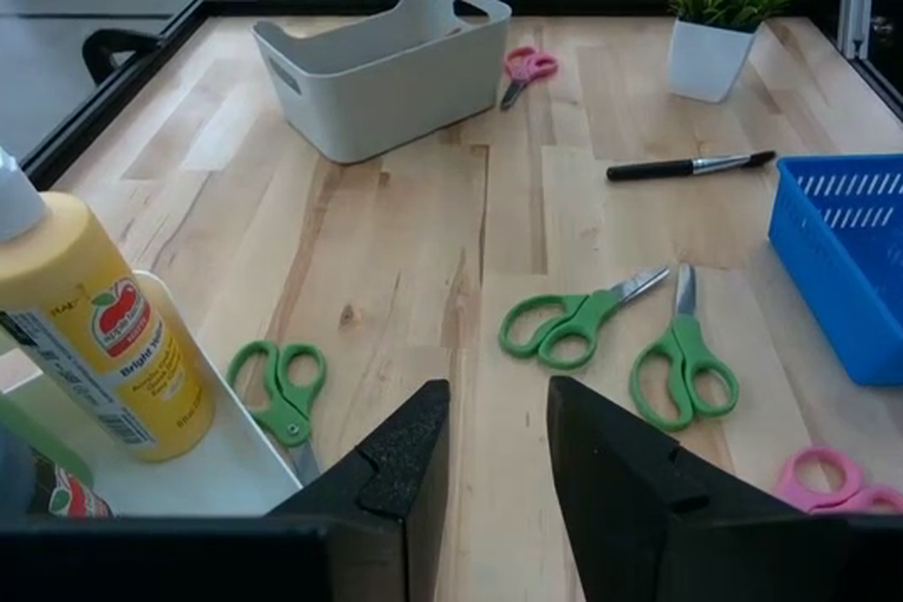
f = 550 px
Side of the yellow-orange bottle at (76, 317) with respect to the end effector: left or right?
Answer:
left
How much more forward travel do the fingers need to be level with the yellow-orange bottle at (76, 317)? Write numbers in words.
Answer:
eighty-six millimetres
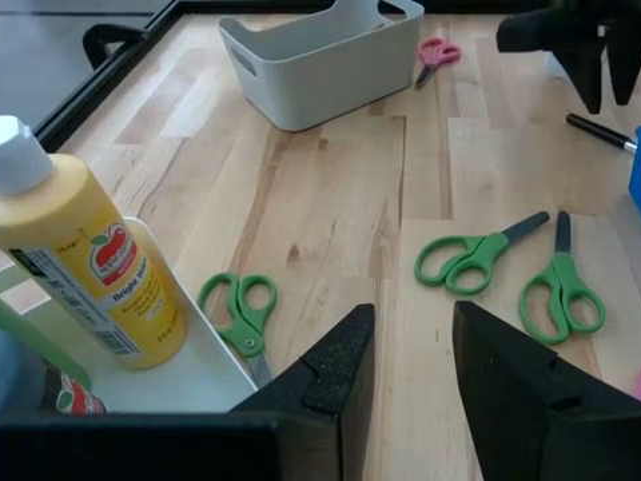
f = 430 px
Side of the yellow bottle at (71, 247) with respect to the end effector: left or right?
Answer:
left
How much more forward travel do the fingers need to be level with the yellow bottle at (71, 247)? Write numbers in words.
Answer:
eighty-four millimetres
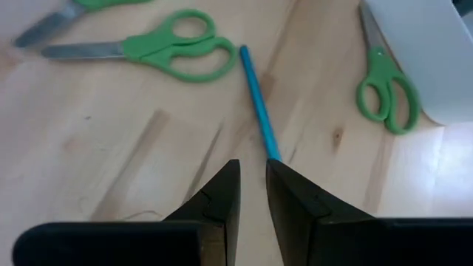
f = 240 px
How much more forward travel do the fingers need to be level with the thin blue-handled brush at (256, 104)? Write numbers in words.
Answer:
seventy-five millimetres
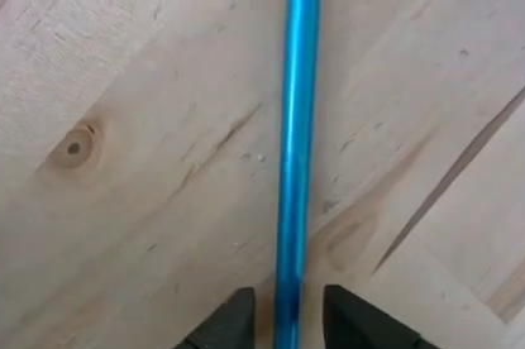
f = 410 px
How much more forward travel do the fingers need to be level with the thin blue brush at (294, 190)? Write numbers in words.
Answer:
nine millimetres
